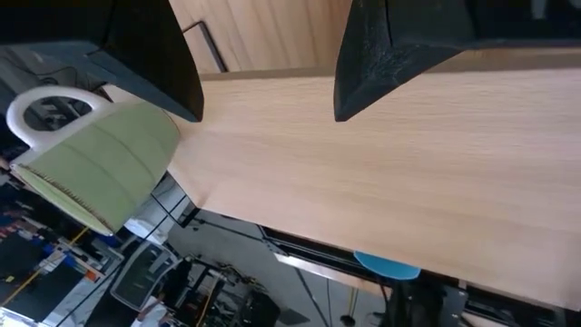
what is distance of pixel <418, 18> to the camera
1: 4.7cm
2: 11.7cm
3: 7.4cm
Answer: 1
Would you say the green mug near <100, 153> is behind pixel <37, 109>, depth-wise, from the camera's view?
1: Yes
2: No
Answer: 2
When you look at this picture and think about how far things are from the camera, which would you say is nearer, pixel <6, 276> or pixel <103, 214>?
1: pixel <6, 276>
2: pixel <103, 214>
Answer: 2
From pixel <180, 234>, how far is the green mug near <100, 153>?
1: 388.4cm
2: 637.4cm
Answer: 1
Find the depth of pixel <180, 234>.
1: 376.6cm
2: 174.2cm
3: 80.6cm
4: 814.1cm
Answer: 1
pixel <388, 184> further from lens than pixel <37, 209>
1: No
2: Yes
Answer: 1
